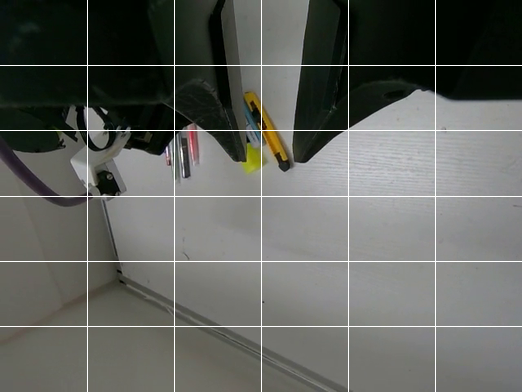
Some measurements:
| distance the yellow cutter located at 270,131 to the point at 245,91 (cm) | 5.9 |
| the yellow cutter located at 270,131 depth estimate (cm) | 36.4 |
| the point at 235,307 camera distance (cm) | 51.0 |
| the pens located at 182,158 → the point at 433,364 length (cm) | 40.1 |
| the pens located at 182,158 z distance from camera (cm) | 47.6 |
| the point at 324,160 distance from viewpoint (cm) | 34.1 |
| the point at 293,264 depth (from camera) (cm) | 40.9 |
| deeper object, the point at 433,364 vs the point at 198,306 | point at 198,306 |
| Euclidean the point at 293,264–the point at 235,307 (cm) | 15.9 |
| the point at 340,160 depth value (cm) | 32.9 |
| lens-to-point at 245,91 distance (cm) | 37.8 |
